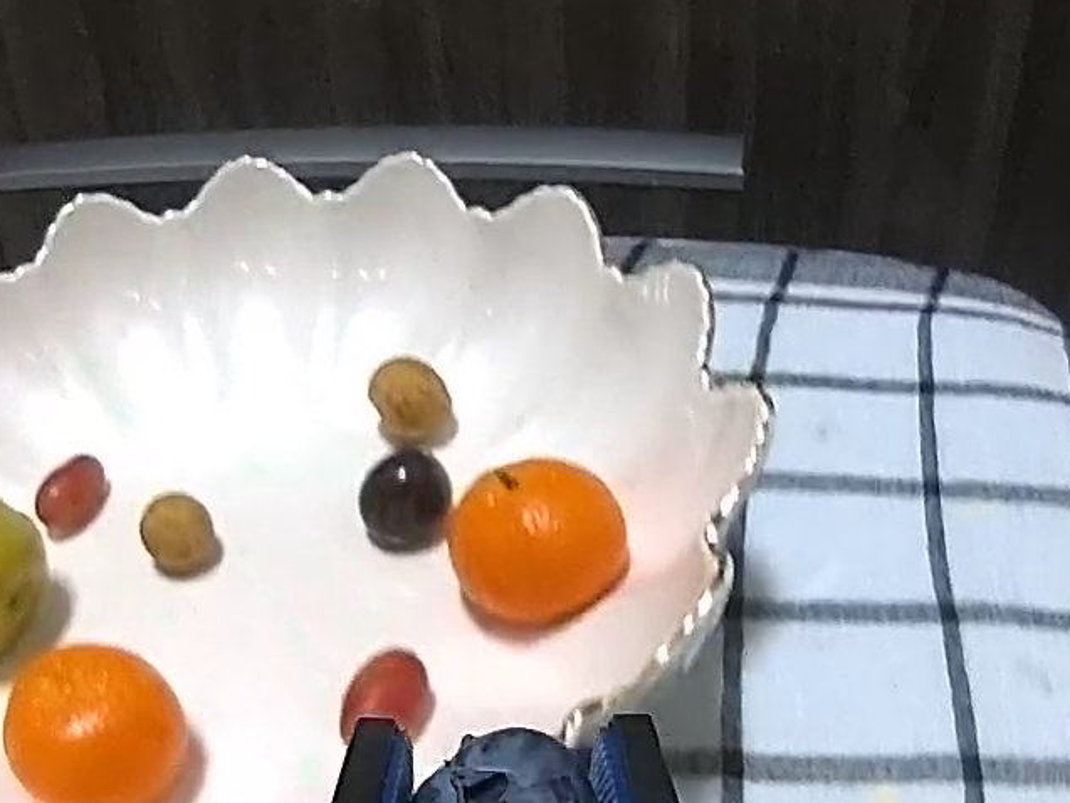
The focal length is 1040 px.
Q1. In a selfie-style mirrored version of this photo, is the white scalloped bowl at (210, 346) on the left side?
A1. no

Q2. To blur out the part of the black-and-white checked cloth at (1003, 694) for privacy, which half of the image can stay sharp, right or left?
A2. left

Q3. If the robot turned its wrist camera as little as possible so that the black-and-white checked cloth at (1003, 694) ended up dead centre, would it turn right or left?
A3. right

